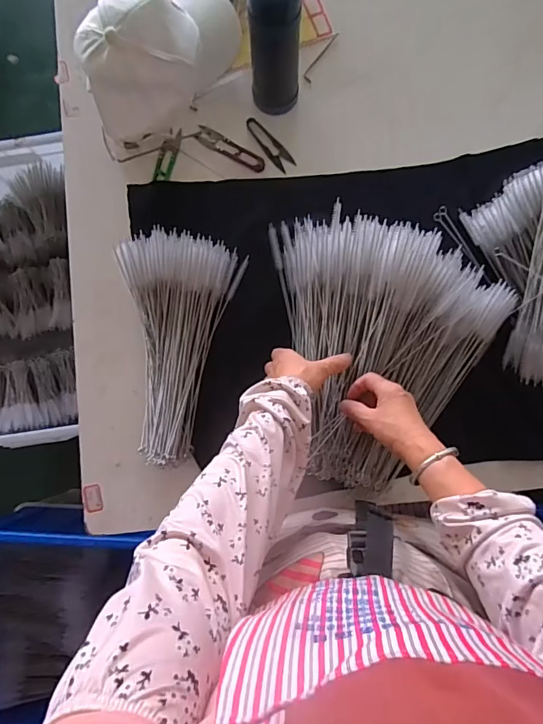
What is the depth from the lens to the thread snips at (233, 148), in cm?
67.8
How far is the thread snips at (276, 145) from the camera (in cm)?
67.6
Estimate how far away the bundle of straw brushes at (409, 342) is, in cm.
57.3
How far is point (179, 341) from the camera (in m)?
0.597
